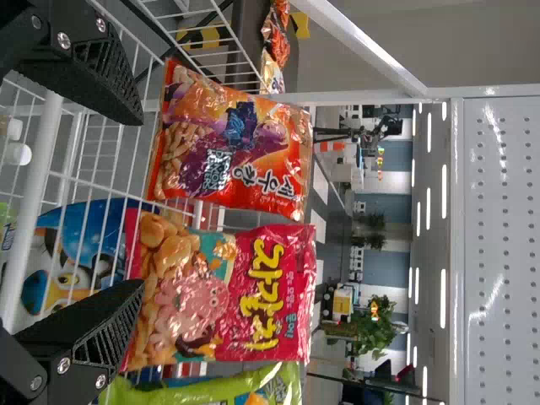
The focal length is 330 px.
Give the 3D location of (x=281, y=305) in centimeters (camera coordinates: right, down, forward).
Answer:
(0.9, 12.7, 40.3)

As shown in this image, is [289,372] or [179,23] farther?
[179,23]

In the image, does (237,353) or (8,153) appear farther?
(8,153)

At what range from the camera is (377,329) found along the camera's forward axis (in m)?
7.075

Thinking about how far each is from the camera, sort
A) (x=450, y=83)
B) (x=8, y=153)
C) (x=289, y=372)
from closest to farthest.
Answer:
1. (x=289, y=372)
2. (x=8, y=153)
3. (x=450, y=83)

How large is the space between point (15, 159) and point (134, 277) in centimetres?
42.7

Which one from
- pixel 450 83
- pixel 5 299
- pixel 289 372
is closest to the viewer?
pixel 5 299

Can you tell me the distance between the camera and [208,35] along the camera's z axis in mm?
1866

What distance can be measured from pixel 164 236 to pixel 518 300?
0.394 m

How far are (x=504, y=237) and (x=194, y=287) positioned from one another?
13.94 inches

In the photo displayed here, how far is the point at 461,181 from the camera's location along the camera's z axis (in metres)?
0.396

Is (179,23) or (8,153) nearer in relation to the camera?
(8,153)

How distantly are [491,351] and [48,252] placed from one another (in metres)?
0.544

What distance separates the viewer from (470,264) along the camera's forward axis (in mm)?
378

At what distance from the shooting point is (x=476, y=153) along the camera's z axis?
39.8 centimetres

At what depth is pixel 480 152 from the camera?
0.397m

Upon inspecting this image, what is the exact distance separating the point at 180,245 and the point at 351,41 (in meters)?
0.280

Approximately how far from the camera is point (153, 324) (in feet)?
1.162

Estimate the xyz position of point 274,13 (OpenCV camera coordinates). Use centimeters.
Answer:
(0.3, -71.3, 125.2)

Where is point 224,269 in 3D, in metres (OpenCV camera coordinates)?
(-0.057, 0.079, 0.381)

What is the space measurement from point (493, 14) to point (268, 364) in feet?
6.166

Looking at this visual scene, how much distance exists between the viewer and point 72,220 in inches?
17.56

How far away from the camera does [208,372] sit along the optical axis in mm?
394
